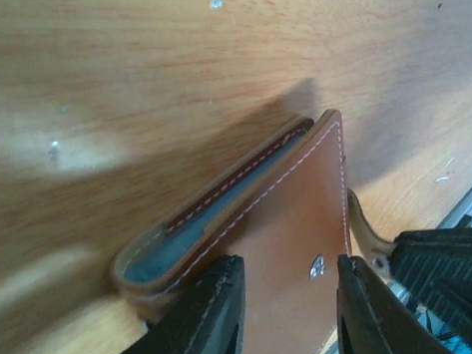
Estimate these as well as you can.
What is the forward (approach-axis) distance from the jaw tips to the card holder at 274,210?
Approximately 0.6 in.
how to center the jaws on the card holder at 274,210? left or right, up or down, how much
Left by 0.2 in, up by 0.3 in.
